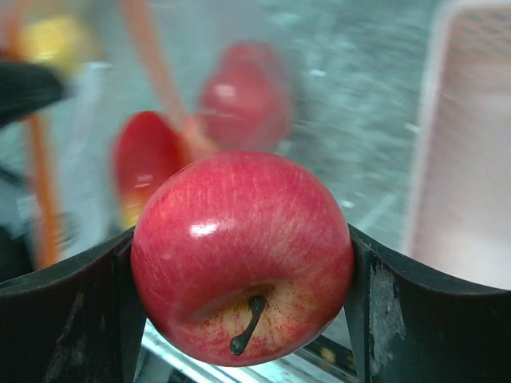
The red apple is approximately 7 cm in width.
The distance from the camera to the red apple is 9 cm.
